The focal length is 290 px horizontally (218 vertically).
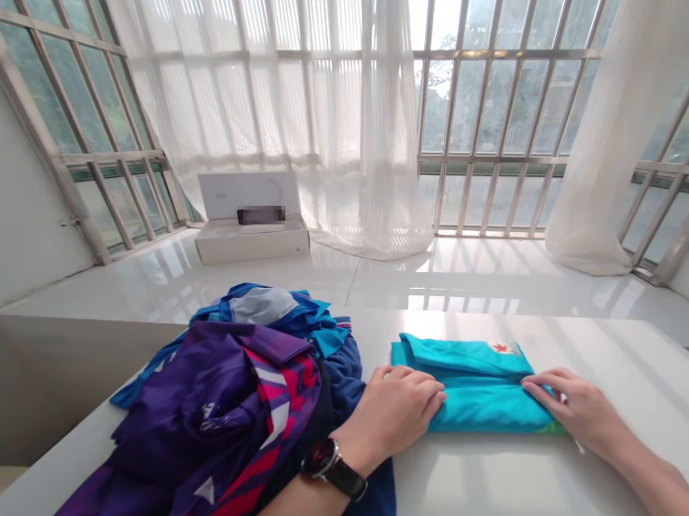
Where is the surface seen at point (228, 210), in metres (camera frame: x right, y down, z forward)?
(-0.433, -0.241, 1.145)

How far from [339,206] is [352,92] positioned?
508 millimetres

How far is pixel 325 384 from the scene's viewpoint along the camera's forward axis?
40.8 cm

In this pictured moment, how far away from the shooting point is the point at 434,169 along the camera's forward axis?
3.382ft

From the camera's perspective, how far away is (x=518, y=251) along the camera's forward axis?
1127mm

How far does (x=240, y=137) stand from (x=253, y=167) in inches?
5.81

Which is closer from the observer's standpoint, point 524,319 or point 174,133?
point 524,319

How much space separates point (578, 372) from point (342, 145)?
3.285ft

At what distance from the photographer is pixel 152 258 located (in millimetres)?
1352

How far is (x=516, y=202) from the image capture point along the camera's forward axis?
1.083 m

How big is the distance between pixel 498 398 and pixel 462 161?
3.150 feet

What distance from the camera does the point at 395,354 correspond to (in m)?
0.493

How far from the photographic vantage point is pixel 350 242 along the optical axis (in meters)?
1.133

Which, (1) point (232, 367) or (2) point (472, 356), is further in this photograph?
(2) point (472, 356)

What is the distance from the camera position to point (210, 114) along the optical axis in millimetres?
1034

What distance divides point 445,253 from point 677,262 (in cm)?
72.2

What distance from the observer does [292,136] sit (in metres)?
1.043

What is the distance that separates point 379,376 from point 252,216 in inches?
41.52

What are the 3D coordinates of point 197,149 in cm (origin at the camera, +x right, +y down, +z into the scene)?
(-56.2, -55.7, 113.5)

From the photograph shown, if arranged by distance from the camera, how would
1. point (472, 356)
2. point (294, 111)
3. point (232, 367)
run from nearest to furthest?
point (232, 367)
point (472, 356)
point (294, 111)

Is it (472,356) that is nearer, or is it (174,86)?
(472,356)

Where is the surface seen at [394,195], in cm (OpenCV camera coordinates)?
(18.9, -31.2, 105.0)

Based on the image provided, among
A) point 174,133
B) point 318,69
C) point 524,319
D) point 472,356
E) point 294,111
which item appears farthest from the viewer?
point 174,133
